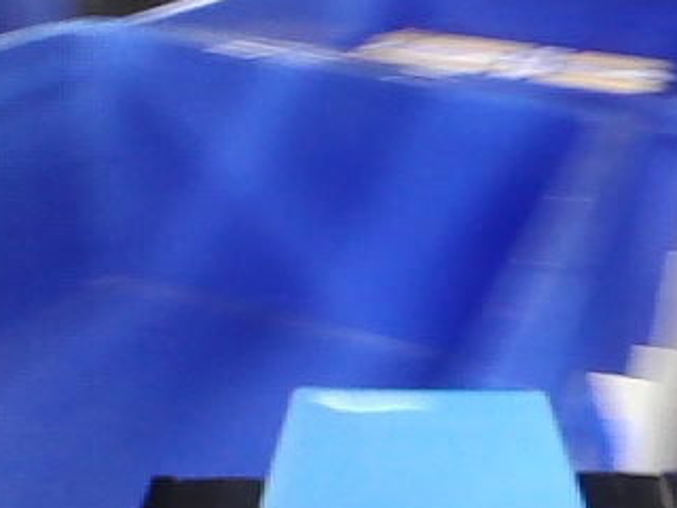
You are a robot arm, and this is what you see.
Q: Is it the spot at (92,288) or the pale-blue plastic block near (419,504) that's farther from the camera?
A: The spot at (92,288) is the more distant one.
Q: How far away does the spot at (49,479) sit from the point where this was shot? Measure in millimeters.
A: Somewhere near 463mm.
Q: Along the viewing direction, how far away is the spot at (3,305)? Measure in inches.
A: Estimated at 22.2in.
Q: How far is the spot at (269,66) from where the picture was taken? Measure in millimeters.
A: I'd estimate 571mm.
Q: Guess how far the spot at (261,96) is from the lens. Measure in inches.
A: Looks like 22.7in.
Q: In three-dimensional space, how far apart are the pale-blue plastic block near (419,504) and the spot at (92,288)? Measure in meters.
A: My estimate is 0.550m.
